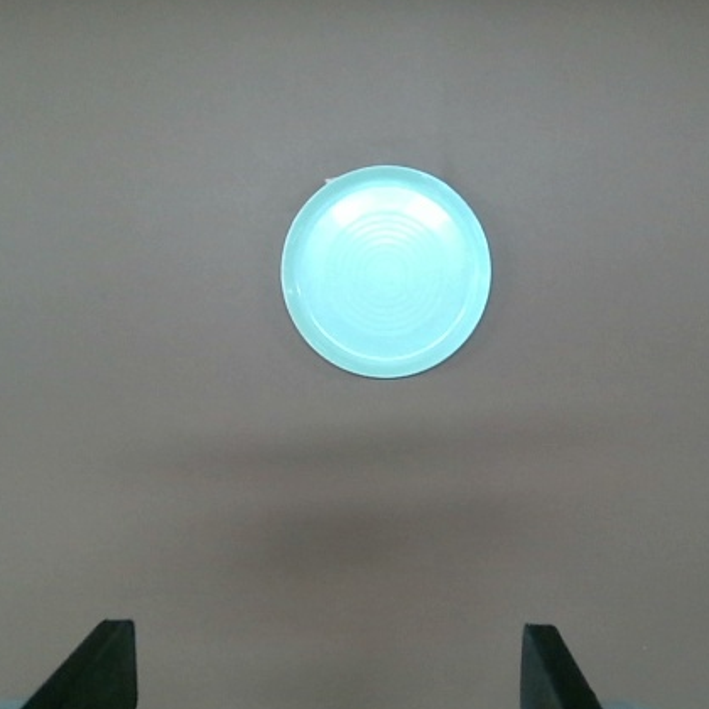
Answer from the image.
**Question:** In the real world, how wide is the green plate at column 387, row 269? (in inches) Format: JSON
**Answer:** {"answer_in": 7.4}

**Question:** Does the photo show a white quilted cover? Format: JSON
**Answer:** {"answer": false}

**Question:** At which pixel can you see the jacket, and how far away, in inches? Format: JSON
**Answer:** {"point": null, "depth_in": null}

